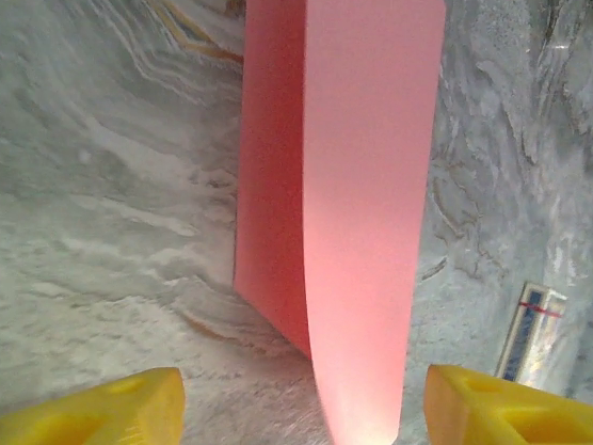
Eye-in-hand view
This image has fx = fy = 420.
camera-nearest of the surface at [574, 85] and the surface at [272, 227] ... the surface at [272, 227]
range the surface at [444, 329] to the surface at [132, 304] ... 191 mm
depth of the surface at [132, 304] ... 107 mm
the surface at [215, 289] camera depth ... 124 mm
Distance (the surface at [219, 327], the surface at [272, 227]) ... 38 mm
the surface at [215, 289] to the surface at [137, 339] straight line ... 26 mm
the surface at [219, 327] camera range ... 128 mm
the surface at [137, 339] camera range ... 110 mm
